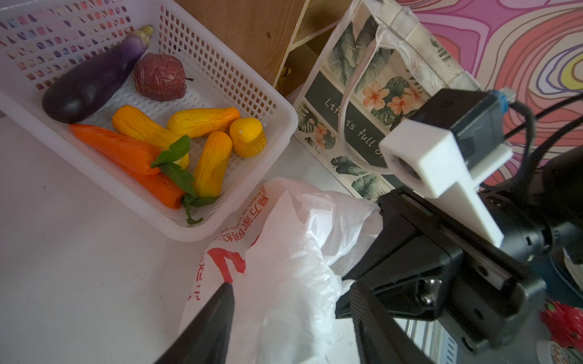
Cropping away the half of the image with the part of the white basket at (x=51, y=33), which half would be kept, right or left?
right
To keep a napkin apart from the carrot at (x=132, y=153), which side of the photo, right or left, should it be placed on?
right
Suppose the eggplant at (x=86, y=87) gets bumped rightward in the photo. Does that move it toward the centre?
yes
